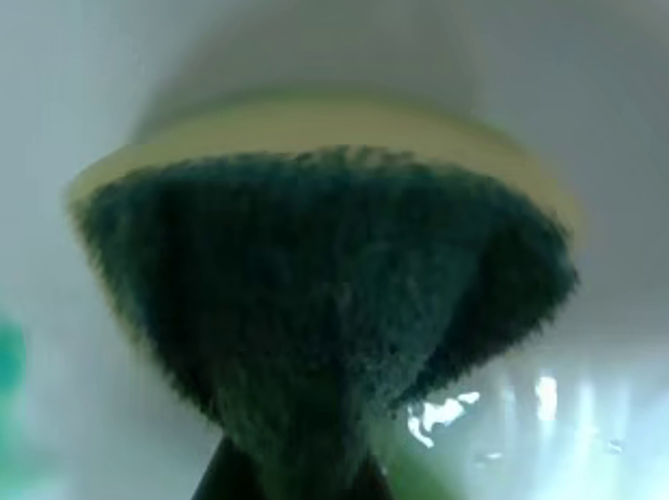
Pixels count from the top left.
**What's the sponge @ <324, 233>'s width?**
5.5 cm

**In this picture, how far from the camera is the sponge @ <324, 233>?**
9.0 cm

